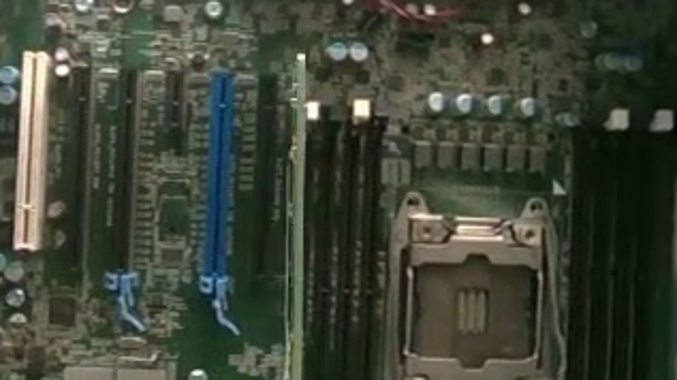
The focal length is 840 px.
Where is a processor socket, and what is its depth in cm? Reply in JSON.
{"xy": [470, 299], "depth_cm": 37.5}
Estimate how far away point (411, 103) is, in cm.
38.0
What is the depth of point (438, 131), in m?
0.38
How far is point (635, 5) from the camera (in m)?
0.38
